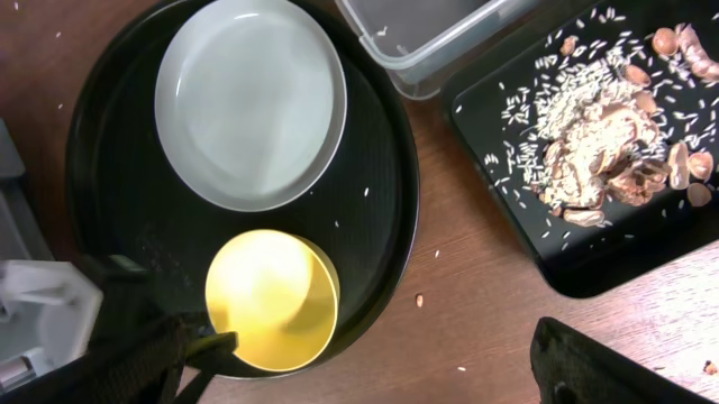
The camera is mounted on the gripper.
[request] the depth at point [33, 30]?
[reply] Estimated at 39.5 cm.
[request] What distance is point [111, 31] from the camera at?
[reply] The camera is 37.2 cm from point [111, 31].
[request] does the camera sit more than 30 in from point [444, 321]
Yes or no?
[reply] no
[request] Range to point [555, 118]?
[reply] It's about 27.6 cm away.
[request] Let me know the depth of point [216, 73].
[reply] Depth: 33.5 cm.
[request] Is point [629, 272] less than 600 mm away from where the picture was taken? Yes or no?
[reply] yes
